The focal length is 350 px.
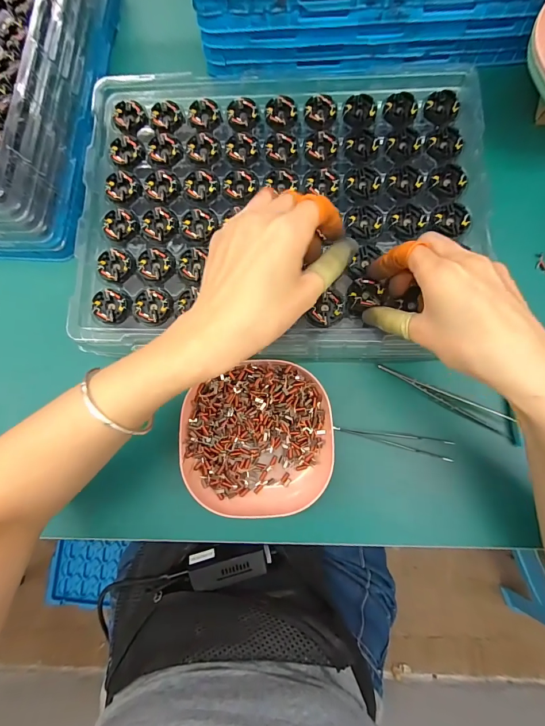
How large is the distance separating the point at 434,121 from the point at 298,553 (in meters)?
0.46

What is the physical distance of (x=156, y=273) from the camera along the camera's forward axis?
0.32 meters

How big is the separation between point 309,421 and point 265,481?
0.07 metres

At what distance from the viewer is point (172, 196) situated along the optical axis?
33.2 cm

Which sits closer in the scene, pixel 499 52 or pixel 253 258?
pixel 253 258

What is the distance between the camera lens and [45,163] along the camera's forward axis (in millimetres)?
330

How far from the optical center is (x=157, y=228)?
0.33 meters

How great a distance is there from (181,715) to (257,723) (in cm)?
5.2

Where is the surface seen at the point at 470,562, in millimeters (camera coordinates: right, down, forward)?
(543, 548, 953)

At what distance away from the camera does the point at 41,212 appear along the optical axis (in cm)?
33.0

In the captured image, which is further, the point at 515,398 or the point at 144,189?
the point at 144,189

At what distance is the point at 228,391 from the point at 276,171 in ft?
0.70

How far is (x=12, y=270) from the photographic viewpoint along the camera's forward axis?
18.43 inches

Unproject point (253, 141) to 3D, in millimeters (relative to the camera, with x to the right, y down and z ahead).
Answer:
(-19, -215, 338)

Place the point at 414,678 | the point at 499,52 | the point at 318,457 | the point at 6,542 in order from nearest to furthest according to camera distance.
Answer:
the point at 6,542
the point at 318,457
the point at 499,52
the point at 414,678

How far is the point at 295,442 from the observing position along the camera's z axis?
1.054ft

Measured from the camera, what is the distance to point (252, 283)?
0.20 meters

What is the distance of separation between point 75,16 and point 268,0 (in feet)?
0.66

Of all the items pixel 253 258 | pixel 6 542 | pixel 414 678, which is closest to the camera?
pixel 253 258

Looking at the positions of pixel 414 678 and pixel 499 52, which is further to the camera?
pixel 414 678

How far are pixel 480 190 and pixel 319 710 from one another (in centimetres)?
43.3

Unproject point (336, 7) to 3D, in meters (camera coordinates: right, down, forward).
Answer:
(0.062, -0.346, 0.339)

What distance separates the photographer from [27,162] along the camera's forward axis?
31.3cm
